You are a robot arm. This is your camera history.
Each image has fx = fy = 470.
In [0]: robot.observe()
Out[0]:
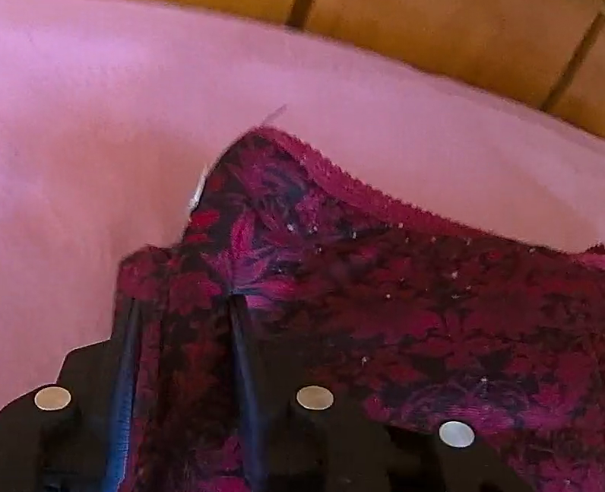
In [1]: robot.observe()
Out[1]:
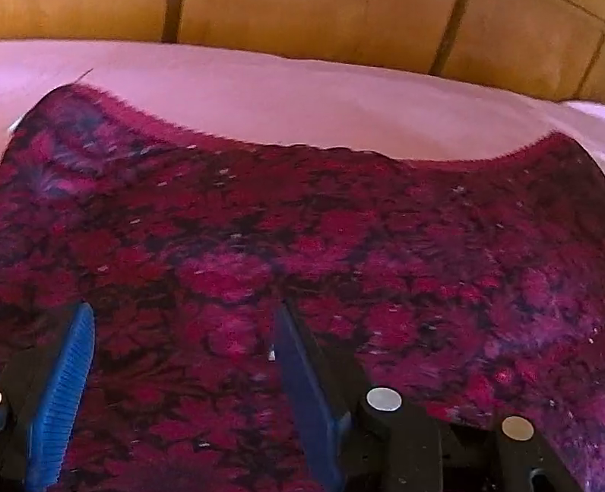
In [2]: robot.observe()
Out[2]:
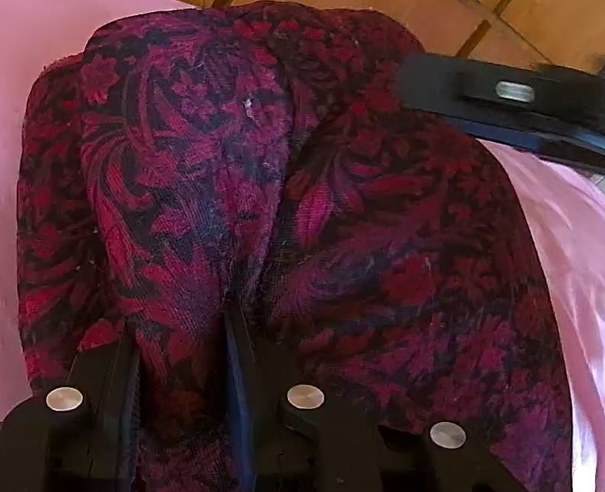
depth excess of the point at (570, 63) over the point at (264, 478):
669 mm
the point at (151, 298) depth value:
104 mm
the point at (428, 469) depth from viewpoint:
72 mm
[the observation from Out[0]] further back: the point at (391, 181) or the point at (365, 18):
the point at (365, 18)
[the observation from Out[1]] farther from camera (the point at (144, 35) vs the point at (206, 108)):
the point at (144, 35)
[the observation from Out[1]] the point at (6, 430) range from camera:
65 mm
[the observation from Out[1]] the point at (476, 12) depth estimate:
550 mm
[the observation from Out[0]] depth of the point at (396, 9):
412 mm
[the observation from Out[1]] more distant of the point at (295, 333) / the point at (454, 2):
the point at (454, 2)
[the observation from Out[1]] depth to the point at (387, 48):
545 mm
